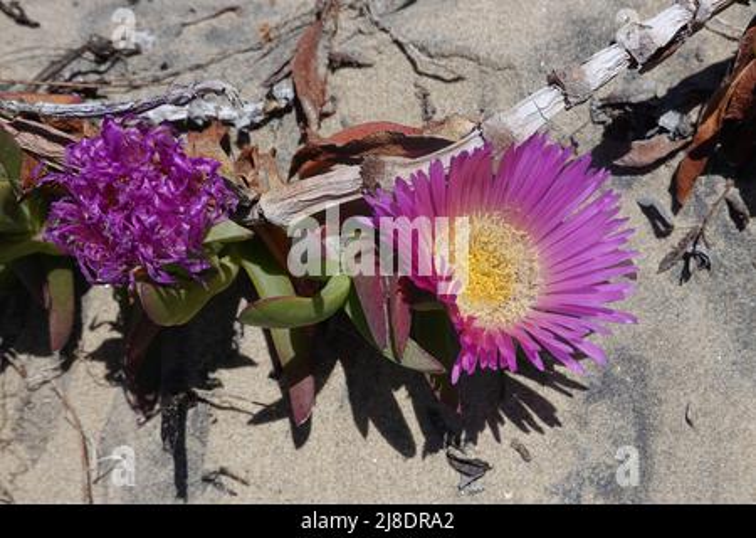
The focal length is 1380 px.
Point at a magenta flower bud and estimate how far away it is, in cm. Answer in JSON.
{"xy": [136, 205], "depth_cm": 39.1}
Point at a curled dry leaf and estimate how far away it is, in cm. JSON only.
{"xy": [363, 147], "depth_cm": 41.2}
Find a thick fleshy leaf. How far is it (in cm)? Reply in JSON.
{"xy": [283, 337], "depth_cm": 42.0}
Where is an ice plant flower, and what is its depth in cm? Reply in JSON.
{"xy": [519, 253], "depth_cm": 42.0}
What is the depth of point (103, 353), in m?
0.46
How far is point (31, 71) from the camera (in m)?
0.48
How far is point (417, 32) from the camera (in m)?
0.46
